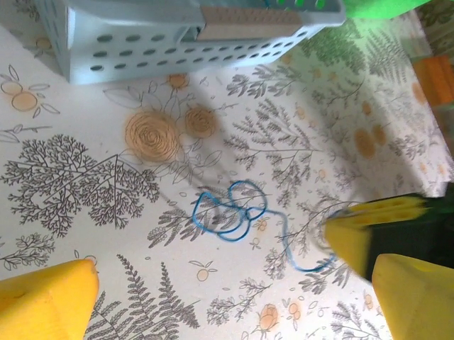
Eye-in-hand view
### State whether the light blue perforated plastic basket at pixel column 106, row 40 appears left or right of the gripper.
My answer: left.

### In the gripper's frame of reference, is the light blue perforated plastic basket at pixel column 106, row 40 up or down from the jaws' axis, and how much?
Shift 2.8 in up.

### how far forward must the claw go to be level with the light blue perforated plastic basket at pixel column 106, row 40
It's 3.4 in.

